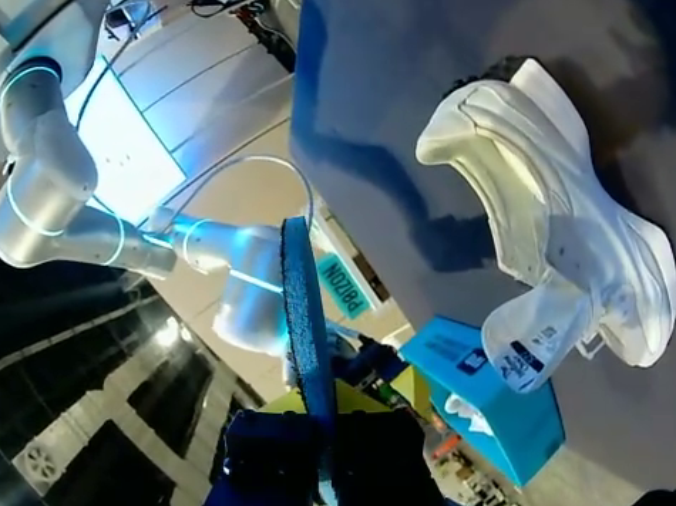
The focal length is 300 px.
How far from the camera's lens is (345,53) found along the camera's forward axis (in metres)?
0.359

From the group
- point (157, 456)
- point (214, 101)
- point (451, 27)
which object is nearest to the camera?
point (451, 27)

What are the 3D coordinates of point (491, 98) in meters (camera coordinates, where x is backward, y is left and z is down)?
(-0.162, -0.102, -0.103)

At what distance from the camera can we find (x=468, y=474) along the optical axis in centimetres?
528.5

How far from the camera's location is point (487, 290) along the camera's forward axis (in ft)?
1.460

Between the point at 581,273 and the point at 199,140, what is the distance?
2276 mm

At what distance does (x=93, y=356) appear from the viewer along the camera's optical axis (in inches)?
133.54

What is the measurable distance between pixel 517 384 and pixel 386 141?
1.276 ft

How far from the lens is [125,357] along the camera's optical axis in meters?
4.103

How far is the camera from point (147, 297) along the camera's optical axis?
17.820 feet

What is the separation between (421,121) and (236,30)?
2.579 m

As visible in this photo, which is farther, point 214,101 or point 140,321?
point 140,321

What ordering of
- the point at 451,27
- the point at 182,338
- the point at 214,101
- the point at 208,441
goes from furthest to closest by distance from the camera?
the point at 182,338 → the point at 208,441 → the point at 214,101 → the point at 451,27

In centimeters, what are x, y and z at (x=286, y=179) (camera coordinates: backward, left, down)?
(-211.9, 36.9, -53.4)

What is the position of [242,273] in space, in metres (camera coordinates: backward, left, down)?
(-0.393, 0.129, 0.027)

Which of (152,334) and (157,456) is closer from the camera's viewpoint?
(157,456)

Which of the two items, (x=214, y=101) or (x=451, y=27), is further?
(x=214, y=101)

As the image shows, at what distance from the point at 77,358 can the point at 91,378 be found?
1.261 feet

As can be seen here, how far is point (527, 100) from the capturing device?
0.526 ft

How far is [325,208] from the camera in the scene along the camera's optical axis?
1789 mm

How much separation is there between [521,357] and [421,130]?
11.50 inches

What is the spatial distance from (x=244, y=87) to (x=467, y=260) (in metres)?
2.238

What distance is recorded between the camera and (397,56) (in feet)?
0.937
